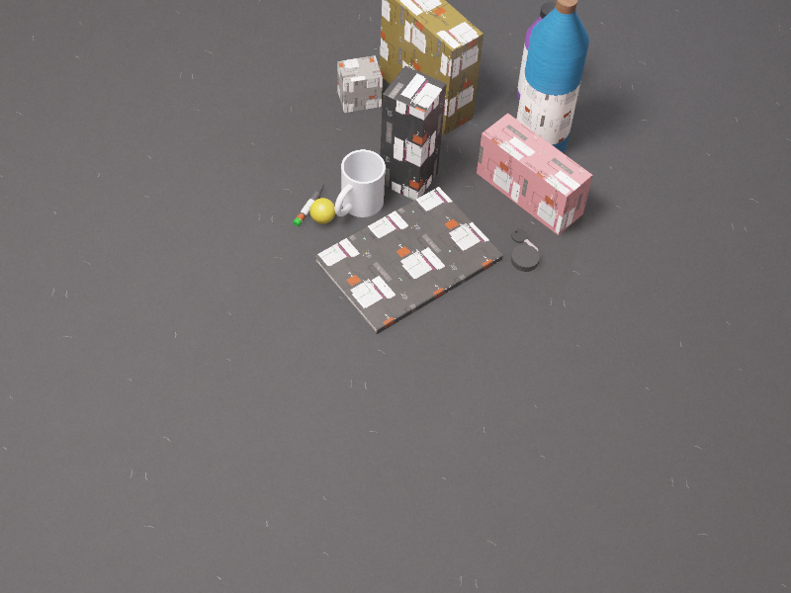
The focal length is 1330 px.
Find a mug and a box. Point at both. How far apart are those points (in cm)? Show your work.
Mug: pixel (361, 184), depth ≈ 200.6 cm
Box: pixel (533, 173), depth ≈ 201.4 cm
Gap in the image plane ≈ 26.2 cm
Depth gap = 201.4 - 200.6 = 0.8 cm
Distance = sqrt(gap in the image plane^2 + depth gap^2) = sqrt(26.2^2 + 0.8^2) = 26.2 cm
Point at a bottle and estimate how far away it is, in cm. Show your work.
Position in the image: (554, 74)
Edge pixels: (525, 67), (580, 78)
Apparent size = sqrt((580 - 525)^2 + (78 - 67)^2) = 56 px
Physical size ≈ 8.5 cm
Depth = focal length * physical size / apparent size = 1330 * 8.5 / 56 = 201.9 cm
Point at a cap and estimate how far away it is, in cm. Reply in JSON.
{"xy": [525, 258], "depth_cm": 202.5}
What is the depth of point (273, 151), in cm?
214.2
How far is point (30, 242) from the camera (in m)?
2.023
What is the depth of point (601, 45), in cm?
230.3
